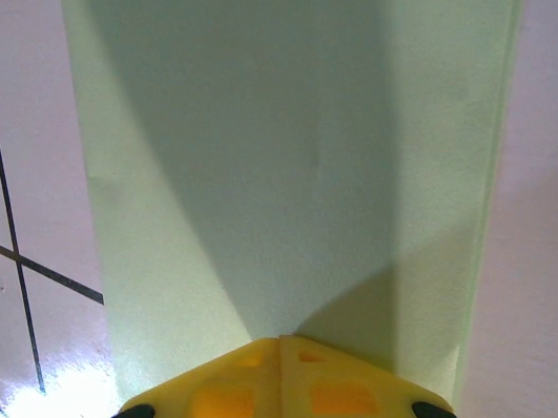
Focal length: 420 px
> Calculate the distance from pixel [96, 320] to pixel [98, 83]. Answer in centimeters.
Roughly 7.7 cm in a straight line.
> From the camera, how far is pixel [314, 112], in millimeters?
I'd say 75 mm.
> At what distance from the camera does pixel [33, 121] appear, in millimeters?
Approximately 123 mm.
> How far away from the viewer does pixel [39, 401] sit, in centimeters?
Around 17.8 cm.
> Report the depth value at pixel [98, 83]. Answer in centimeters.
It's 10.3 cm away.
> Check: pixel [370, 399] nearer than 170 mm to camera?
yes
